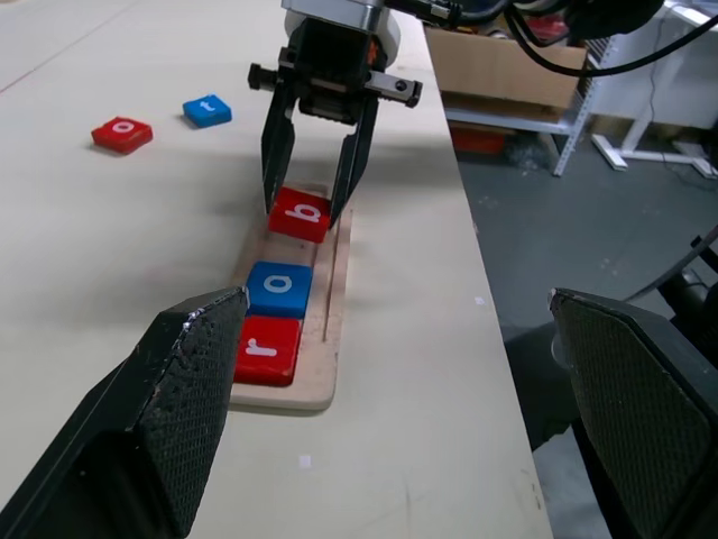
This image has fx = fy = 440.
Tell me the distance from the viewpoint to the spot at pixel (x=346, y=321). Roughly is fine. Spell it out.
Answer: Two hundred thirty-six millimetres.
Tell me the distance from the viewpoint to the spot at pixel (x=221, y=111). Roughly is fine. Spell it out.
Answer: Three hundred sixty-nine millimetres.
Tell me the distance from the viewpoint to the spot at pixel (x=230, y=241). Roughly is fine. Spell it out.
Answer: Two hundred seventy-two millimetres.
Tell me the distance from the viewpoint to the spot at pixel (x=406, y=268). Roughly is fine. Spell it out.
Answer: Two hundred seventy-one millimetres.
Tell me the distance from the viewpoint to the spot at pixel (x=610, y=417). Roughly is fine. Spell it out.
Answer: Seventy-eight millimetres.
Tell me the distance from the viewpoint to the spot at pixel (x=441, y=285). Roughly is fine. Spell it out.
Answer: Two hundred sixty-five millimetres.
